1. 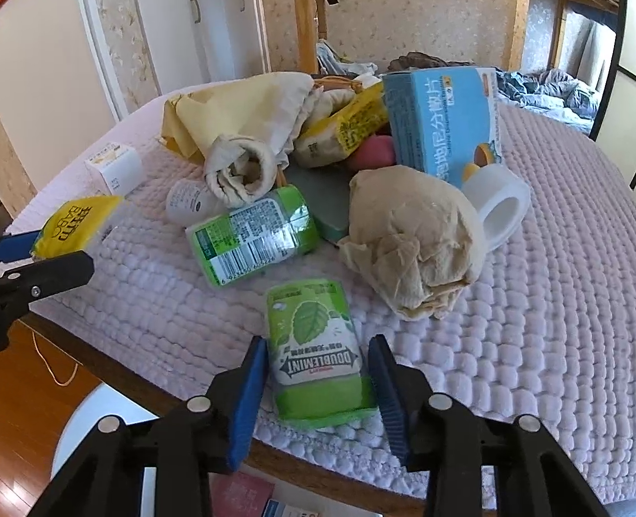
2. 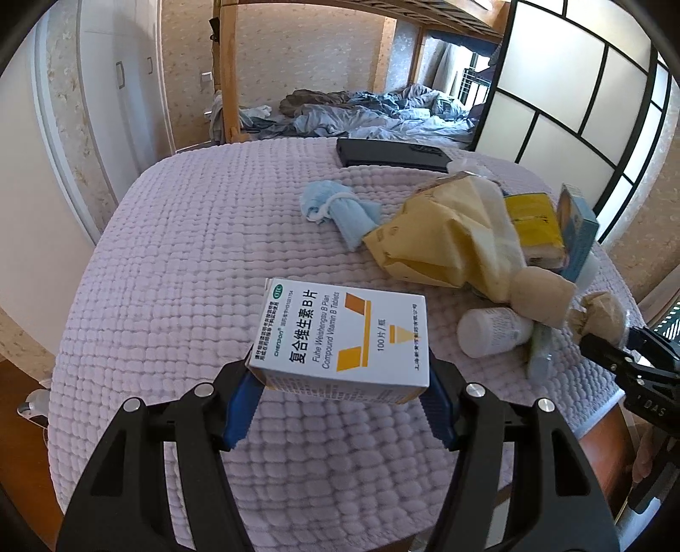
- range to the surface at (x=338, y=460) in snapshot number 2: 4.4 in
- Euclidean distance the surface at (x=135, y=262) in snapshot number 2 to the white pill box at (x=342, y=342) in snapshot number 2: 7.9 in
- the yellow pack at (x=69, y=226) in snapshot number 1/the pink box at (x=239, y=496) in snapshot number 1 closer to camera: the yellow pack
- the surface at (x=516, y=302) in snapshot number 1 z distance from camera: 5.5 in
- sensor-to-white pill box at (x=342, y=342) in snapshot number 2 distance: 3.2 in
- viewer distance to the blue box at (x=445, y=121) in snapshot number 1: 5.3 in
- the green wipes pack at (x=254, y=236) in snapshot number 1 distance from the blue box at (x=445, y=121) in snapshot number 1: 4.5 in
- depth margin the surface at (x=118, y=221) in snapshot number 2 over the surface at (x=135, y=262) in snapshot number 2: 1.2 in
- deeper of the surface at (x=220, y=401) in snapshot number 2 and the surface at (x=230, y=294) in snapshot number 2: the surface at (x=230, y=294) in snapshot number 2
